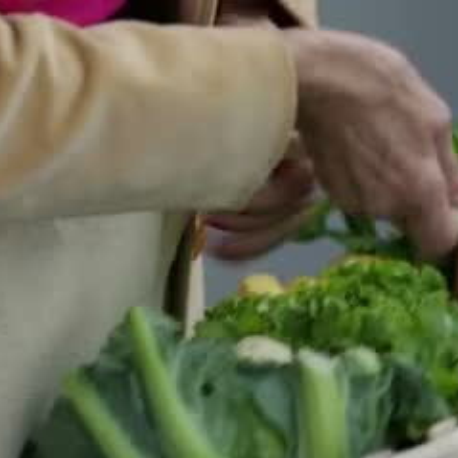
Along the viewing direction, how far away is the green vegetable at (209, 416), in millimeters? 1499 mm
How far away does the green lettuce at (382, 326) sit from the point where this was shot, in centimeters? 152.7 cm
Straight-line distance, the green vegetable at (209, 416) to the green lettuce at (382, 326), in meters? 0.110 m
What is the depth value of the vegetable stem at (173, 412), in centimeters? 148.0 cm
